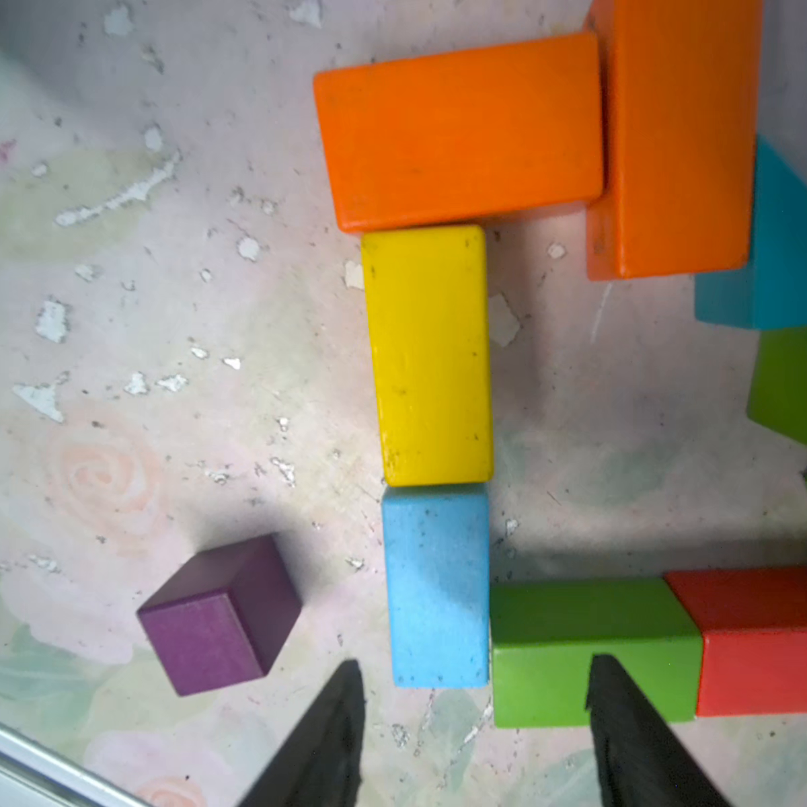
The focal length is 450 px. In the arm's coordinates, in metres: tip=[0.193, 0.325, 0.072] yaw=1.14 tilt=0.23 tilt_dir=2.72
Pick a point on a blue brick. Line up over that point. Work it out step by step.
Blue brick: pixel (438, 587)
Going straight down, the gripper lands at: (465, 582)
Offset right in the picture ≈ -0.007 m
Offset up in the picture ≈ -0.001 m
Picture right, in the arm's axes = (cos(yaw), sin(yaw)) = (cos(1.14), sin(1.14)) = (0.418, 0.909)
Picture up, in the arm's axes = (-sin(yaw), cos(yaw)) = (-0.909, 0.418)
Move = offset right × picture right + offset up × picture up = -0.007 × (0.418, 0.909) + (-0.001) × (-0.909, 0.418) = (-0.002, -0.007) m
New position = tip + move = (0.193, 0.325) + (-0.002, -0.007) = (0.191, 0.318) m
Length of the move = √((-0.002)² + (-0.007)²) = 0.007 m
Lined up before the move (within 0.02 m)? 0.007 < 0.02, so yes
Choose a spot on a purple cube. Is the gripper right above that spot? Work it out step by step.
Purple cube: pixel (220, 614)
Going straight down, the gripper lands at: (465, 582)
Offset right in the picture ≈ -0.067 m
Offset up in the picture ≈ -0.009 m
Picture right, in the arm's axes = (cos(yaw), sin(yaw)) = (cos(1.14), sin(1.14)) = (0.418, 0.909)
Picture up, in the arm's axes = (-sin(yaw), cos(yaw)) = (-0.909, 0.418)
Move = offset right × picture right + offset up × picture up = -0.067 × (0.418, 0.909) + (-0.009) × (-0.909, 0.418) = (-0.020, -0.065) m
New position = tip + move = (0.193, 0.325) + (-0.020, -0.065) = (0.173, 0.260) m
Length of the move = √((-0.020)² + (-0.065)²) = 0.068 m
Lined up (within 0.02 m)? 0.068 ≥ 0.02, so no
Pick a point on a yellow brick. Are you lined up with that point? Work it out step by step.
Yellow brick: pixel (429, 357)
Going straight down, the gripper lands at: (465, 582)
Offset right in the picture ≈ -0.009 m
Offset up in the picture ≈ 0.058 m
Picture right, in the arm's axes = (cos(yaw), sin(yaw)) = (cos(1.14), sin(1.14)) = (0.418, 0.909)
Picture up, in the arm's axes = (-sin(yaw), cos(yaw)) = (-0.909, 0.418)
Move = offset right × picture right + offset up × picture up = -0.009 × (0.418, 0.909) + 0.058 × (-0.909, 0.418) = (-0.056, 0.016) m
New position = tip + move = (0.193, 0.325) + (-0.056, 0.016) = (0.137, 0.341) m
Length of the move = √((-0.056)² + 0.016²) = 0.058 m
Lined up (within 0.02 m)? 0.058 ≥ 0.02, so no
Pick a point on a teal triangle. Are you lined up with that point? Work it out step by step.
Teal triangle: pixel (794, 257)
Going straight down, the gripper lands at: (465, 582)
Offset right in the picture ≈ 0.074 m
Offset up in the picture ≈ 0.079 m
Picture right, in the arm's axes = (cos(yaw), sin(yaw)) = (cos(1.14), sin(1.14)) = (0.418, 0.909)
Picture up, in the arm's axes = (-sin(yaw), cos(yaw)) = (-0.909, 0.418)
Move = offset right × picture right + offset up × picture up = 0.074 × (0.418, 0.909) + 0.079 × (-0.909, 0.418) = (-0.041, 0.100) m
New position = tip + move = (0.193, 0.325) + (-0.041, 0.100) = (0.152, 0.425) m
Length of the move = √((-0.041)² + 0.100²) = 0.108 m
Lined up (within 0.02 m)? 0.108 ≥ 0.02, so no
